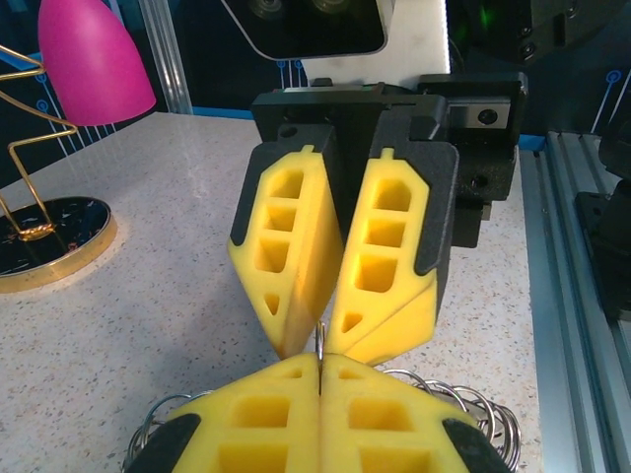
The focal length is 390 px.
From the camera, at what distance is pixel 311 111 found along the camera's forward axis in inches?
5.26

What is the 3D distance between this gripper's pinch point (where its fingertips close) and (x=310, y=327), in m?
0.03

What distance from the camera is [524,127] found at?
628 millimetres

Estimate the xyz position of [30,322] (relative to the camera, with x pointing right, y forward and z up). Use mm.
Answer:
(-256, 340, -78)

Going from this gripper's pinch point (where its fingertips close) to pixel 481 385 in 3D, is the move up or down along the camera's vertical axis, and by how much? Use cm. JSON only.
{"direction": "down", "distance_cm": 7.1}

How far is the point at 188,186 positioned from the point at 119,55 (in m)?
0.22

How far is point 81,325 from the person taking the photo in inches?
13.20

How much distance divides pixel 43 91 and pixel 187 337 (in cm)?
52.6

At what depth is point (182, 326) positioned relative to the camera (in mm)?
329

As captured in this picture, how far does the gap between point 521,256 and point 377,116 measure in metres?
0.31

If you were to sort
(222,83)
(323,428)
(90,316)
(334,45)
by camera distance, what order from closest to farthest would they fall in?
(323,428) → (334,45) → (90,316) → (222,83)

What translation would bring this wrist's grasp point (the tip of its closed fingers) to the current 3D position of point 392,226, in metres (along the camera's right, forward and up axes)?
(0.020, 0.014, 0.037)

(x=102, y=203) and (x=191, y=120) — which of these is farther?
(x=191, y=120)

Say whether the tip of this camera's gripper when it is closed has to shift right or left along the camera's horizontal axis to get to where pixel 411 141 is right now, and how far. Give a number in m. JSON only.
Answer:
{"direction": "right", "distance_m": 0.027}

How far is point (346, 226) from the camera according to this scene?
15.4 centimetres

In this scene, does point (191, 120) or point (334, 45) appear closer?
point (334, 45)

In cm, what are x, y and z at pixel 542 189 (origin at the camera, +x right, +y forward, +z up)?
(29.3, 49.1, 6.0)

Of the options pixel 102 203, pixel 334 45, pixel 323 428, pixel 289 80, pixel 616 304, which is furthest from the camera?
pixel 289 80

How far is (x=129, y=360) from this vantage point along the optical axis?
30.3 centimetres

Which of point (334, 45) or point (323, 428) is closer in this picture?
point (323, 428)

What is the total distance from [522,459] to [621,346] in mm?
135

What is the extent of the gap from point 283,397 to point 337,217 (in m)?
0.08

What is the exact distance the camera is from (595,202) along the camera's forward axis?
0.43 m

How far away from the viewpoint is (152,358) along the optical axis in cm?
30.3

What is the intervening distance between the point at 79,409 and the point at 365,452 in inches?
11.44

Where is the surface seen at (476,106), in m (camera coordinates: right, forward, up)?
(0.052, 0.124, 0.042)

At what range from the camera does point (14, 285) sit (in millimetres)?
370
